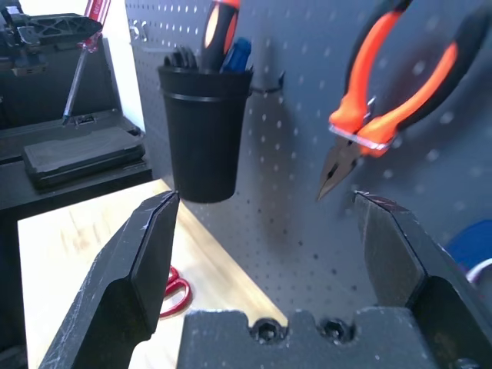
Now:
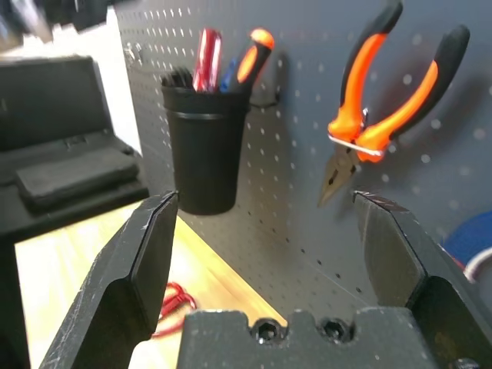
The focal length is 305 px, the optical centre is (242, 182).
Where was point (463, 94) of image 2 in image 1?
[479, 86]
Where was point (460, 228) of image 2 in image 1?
[464, 232]
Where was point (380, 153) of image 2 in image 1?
[383, 147]
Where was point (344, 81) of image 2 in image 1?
[349, 66]
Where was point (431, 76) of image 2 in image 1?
[444, 64]
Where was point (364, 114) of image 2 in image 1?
[370, 103]
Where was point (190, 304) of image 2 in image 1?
[185, 288]
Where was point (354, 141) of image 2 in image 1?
[356, 132]
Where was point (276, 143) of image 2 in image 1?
[277, 130]
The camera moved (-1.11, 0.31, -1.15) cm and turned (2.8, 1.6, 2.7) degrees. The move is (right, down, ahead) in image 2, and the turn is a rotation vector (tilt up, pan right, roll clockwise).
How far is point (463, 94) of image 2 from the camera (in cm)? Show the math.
In image 1: (479, 86)
Lens distortion: small
Without the rotation = (479, 86) rotated by (-2.8, -1.6, -2.7) degrees = (458, 94)
Parallax in x = 458 - 463 = -5 px, too small to triangulate
Depth ≈ 18.2 cm
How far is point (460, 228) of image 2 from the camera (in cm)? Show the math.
In image 1: (464, 232)
Lens distortion: small
Without the rotation = (464, 232) rotated by (-2.8, -1.6, -2.7) degrees = (455, 236)
Parallax in y = 236 - 228 = 8 px, too small to triangulate
Depth ≈ 19.9 cm
